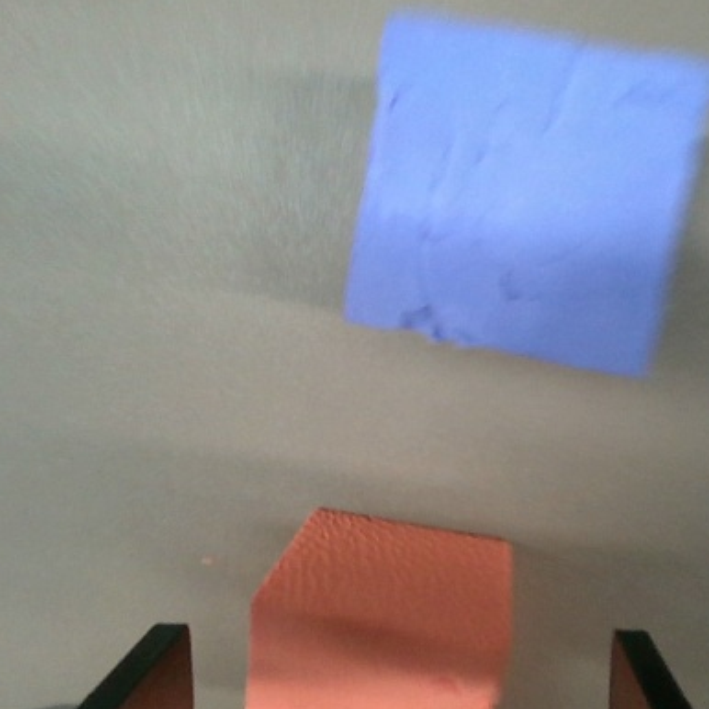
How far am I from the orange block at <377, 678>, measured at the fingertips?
1.0 cm
